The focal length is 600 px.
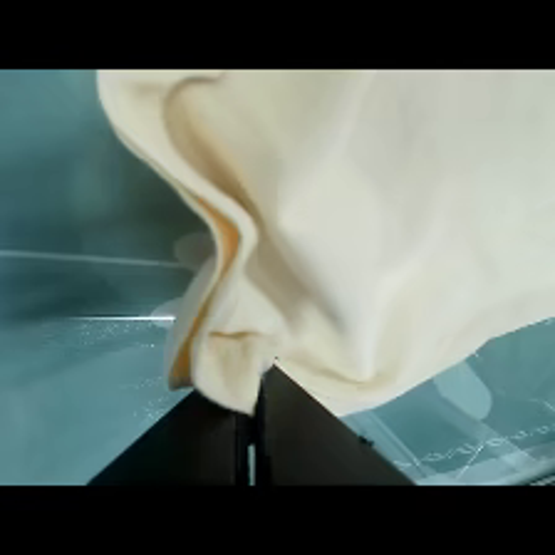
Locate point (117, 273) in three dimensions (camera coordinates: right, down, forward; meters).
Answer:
(-0.035, -0.003, 0.147)

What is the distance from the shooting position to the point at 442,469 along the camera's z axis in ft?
1.18

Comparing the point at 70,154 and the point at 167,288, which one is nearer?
the point at 70,154

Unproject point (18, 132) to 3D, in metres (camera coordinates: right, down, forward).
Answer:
(-0.047, -0.030, 0.116)

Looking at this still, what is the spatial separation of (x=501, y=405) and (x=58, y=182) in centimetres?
30.6

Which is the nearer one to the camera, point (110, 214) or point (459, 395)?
point (110, 214)

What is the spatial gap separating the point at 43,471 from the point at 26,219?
8.4cm

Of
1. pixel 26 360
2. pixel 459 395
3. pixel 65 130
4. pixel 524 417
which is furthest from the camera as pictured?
pixel 524 417

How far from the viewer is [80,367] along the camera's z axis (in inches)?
6.23

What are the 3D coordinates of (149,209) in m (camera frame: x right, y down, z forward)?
(-0.026, -0.018, 0.141)

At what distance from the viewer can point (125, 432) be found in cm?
18.3

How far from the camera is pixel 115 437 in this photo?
181 millimetres

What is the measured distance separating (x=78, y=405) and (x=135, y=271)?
0.04 metres

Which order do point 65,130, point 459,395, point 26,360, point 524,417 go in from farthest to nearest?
point 524,417 > point 459,395 > point 26,360 > point 65,130

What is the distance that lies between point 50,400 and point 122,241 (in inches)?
1.98

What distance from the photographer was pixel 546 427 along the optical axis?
0.43 meters

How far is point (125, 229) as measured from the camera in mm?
141

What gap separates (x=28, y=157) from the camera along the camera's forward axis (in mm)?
120

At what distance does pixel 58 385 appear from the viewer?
15.8cm

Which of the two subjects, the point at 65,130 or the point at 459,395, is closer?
the point at 65,130

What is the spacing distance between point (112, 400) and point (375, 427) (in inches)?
5.77

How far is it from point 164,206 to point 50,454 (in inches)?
3.26

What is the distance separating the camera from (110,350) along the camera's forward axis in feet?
0.52
